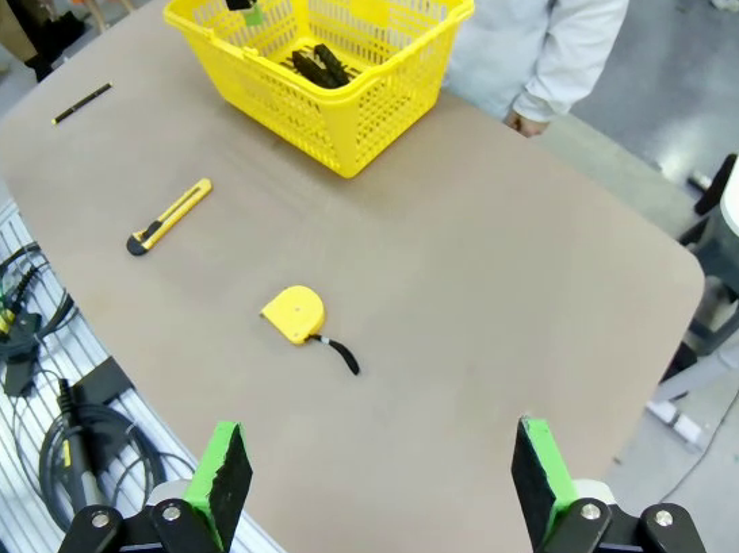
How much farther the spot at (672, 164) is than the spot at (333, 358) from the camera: 49 inches.
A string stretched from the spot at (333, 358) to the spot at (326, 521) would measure 7 inches.
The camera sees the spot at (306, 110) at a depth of 21 inches.
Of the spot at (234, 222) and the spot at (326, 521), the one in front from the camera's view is the spot at (326, 521).
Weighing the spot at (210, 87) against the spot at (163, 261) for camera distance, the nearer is the spot at (163, 261).
